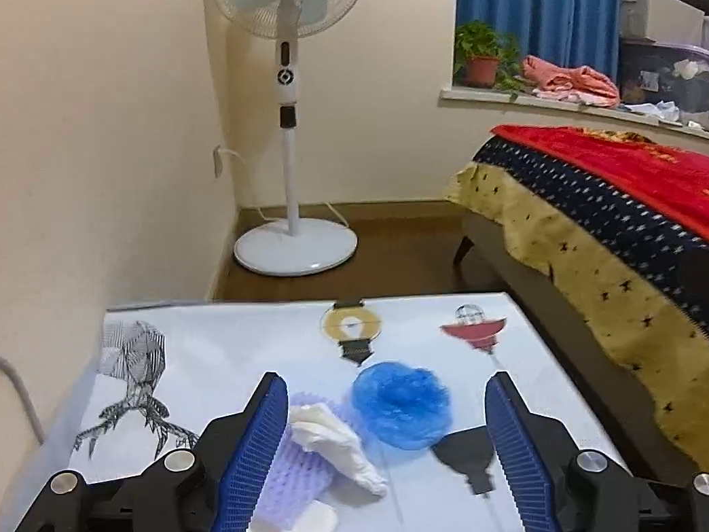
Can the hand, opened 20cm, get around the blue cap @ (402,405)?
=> yes
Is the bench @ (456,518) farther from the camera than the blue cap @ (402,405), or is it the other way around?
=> The blue cap is the more distant one.
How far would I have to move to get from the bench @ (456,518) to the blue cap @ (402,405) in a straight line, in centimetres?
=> Looks like 10.9cm.
